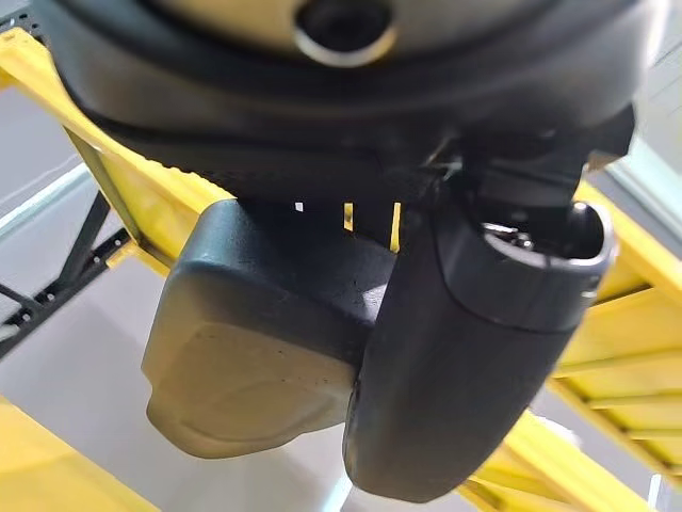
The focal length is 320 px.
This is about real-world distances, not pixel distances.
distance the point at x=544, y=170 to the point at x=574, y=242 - 1.9 centimeters.
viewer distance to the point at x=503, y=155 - 5.8 centimeters.
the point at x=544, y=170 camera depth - 5.8 centimeters.
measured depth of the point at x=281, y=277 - 8.7 centimeters.
